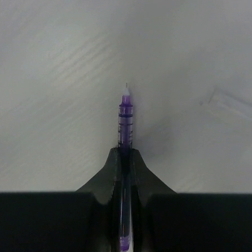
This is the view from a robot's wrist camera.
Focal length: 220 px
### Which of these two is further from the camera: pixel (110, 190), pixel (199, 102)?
pixel (199, 102)

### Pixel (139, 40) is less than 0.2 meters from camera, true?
yes

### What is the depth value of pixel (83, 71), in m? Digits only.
0.140

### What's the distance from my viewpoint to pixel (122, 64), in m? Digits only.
0.138

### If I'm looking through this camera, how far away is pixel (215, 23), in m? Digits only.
0.130

